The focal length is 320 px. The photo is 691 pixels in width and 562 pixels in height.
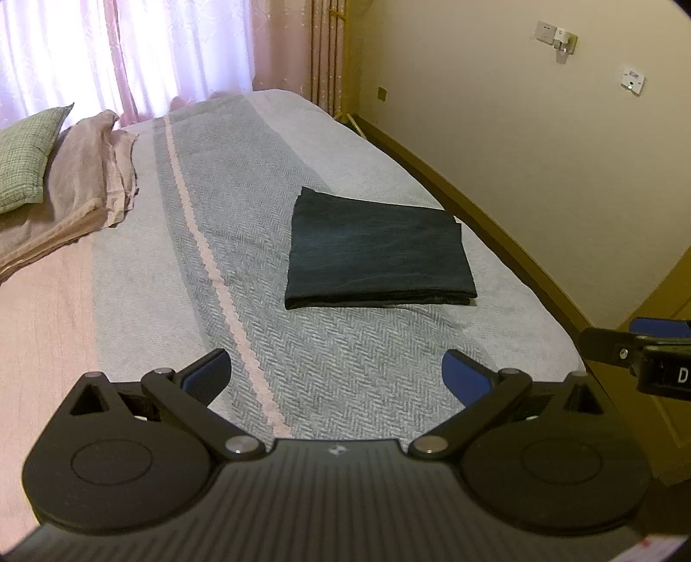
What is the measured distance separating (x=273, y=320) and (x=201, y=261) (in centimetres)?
20.5

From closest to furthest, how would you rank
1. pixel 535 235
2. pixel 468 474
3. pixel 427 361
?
pixel 468 474
pixel 427 361
pixel 535 235

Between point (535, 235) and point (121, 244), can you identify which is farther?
point (535, 235)

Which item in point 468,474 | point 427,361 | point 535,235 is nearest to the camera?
point 468,474

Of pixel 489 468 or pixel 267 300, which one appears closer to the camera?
pixel 489 468

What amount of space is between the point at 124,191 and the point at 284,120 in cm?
56.3

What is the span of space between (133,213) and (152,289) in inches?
11.17

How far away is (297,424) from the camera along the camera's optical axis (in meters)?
0.401

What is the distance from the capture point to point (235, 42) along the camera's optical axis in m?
1.293

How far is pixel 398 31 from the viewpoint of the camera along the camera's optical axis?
1.456 meters

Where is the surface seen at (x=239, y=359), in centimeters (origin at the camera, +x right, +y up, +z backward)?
(-15.1, -11.6, -45.9)

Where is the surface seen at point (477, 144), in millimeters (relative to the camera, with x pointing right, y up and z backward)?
(693, 699, -1416)

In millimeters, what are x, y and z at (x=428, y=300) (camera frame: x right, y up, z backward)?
(149, -29, -529)

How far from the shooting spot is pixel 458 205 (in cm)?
170.7

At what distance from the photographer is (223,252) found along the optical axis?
0.596 meters

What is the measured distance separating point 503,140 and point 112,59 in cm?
196.9

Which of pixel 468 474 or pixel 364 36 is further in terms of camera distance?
pixel 364 36

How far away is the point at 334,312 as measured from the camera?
51.5cm

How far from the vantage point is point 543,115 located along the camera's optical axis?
101.9 centimetres

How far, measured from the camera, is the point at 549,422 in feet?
0.200

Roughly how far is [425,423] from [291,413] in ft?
0.607

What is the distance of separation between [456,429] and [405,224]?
0.581 meters

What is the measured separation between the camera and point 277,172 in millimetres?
767
